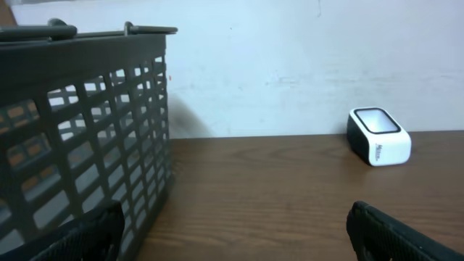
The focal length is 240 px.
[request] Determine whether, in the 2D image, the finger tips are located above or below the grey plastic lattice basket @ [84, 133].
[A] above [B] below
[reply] [B] below
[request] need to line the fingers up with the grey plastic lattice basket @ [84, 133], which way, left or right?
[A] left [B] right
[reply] [A] left
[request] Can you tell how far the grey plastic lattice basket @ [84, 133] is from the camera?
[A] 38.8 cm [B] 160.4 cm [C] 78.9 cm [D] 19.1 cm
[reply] [D] 19.1 cm
